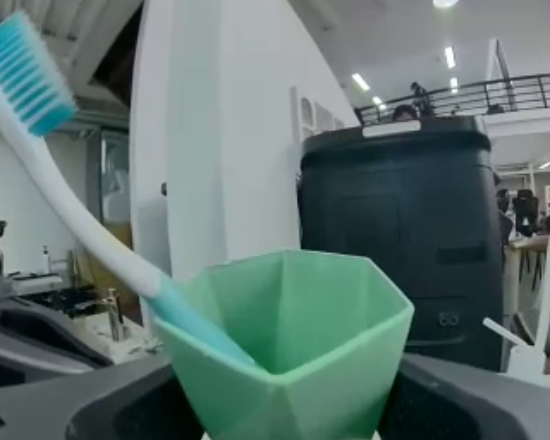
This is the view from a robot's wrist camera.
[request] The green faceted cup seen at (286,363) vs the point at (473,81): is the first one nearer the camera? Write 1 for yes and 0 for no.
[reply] 1
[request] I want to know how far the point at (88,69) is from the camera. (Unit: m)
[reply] 1.990 m.
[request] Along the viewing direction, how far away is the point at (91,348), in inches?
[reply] 5.0 in.
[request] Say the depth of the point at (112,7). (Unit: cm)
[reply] 136.2 cm.
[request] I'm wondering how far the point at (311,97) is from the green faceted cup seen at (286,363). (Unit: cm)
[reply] 249.9 cm.
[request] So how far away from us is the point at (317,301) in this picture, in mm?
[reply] 108 mm.
